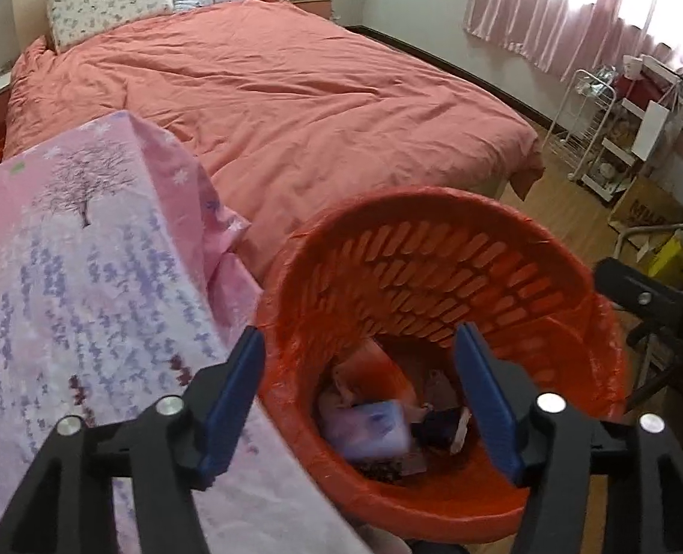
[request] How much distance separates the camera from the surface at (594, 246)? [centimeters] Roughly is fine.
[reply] Its depth is about 135 centimeters.
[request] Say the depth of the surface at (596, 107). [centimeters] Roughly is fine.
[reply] Looks like 157 centimeters.
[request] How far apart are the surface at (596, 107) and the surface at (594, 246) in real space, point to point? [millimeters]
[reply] Somewhere around 918 millimeters.
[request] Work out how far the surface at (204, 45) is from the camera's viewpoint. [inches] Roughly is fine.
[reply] It's 45 inches away.
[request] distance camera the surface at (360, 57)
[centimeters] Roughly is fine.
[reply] I'd say 112 centimeters.
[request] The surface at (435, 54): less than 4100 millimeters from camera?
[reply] yes
